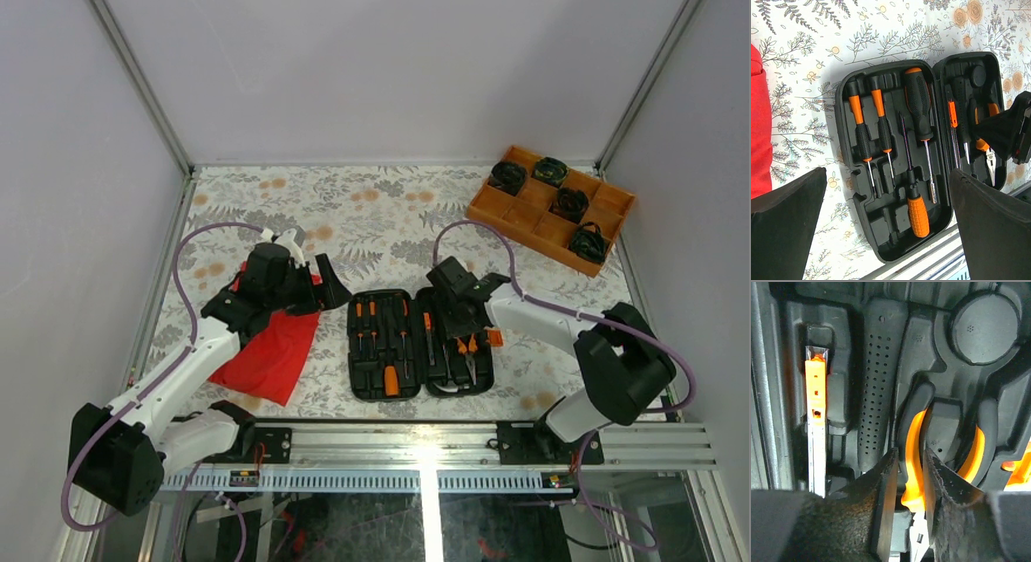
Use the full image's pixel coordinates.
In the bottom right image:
In the actual world, the pliers located at (975, 450) are how far from the hammer located at (876, 382)? Tell me briefly.
7.0 cm
Depth reading at point (887, 429)? Tell me briefly.
Maybe 14.7 cm.
Camera-to-pliers located at (975, 450) range? Tell me briefly.
About 12.9 cm.
Quick check: how far is point (918, 319) from point (910, 470)? Answer in a sentence.
It comes to 8.9 cm.
Camera-to-hammer located at (876, 382) range? Answer in a sentence.
The camera is 13.0 cm from the hammer located at (876, 382).
Does point (764, 444) appear deeper in the image than point (918, 319)?
yep
